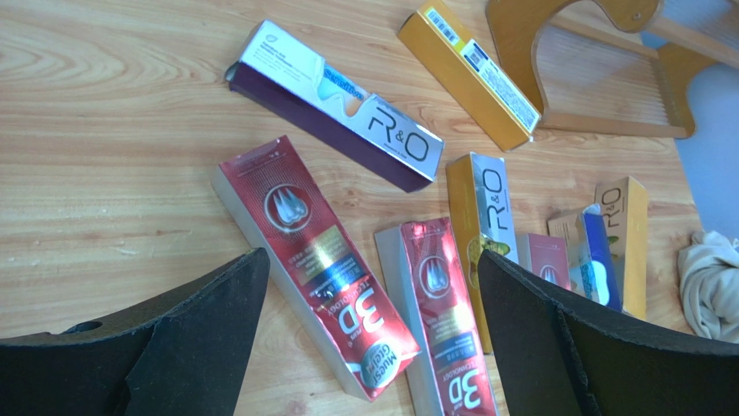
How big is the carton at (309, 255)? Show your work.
True size ~ 19.2 cm
Opposite edges: (244, 153), (389, 382)
Size in the image = sqrt((389 - 244)**2 + (382 - 153)**2) = 271 px
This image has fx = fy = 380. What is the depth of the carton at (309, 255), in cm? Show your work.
Distance = focal length * true size / size in the image = 380 * 19.2 / 271 = 26.9 cm
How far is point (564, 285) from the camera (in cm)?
38.4
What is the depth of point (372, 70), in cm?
38.6
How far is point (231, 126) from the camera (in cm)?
30.0
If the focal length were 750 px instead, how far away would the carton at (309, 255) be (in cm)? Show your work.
Distance = focal length * true size / size in the image = 750 * 19.2 / 271 = 53.1 cm
